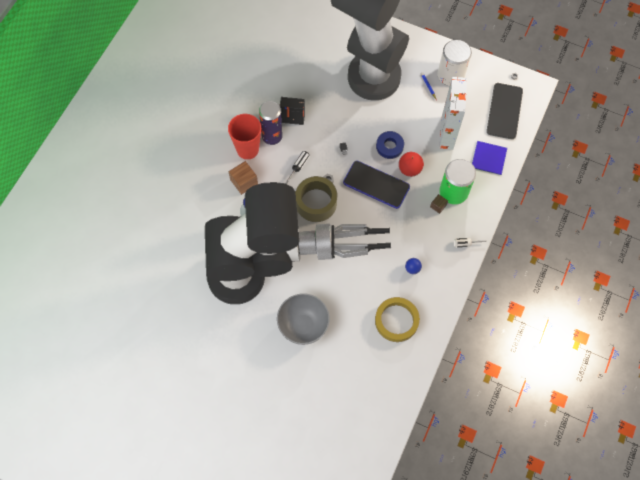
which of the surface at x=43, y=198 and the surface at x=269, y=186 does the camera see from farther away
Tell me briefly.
The surface at x=43, y=198, I'd say.
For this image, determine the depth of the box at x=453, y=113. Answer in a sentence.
The box at x=453, y=113 sits about 2.00 m away.
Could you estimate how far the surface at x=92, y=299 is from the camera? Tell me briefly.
Roughly 2.00 m from the viewpoint.
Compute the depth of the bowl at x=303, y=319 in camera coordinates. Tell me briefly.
Roughly 1.98 m.
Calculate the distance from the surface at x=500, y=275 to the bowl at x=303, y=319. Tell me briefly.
Estimated: 1.21 m.
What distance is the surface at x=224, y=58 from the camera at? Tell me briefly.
Somewhere near 2.26 m.
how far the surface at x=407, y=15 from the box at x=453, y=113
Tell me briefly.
Approximately 1.53 m.
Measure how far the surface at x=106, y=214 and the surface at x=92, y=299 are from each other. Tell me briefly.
Straight line: 0.22 m.
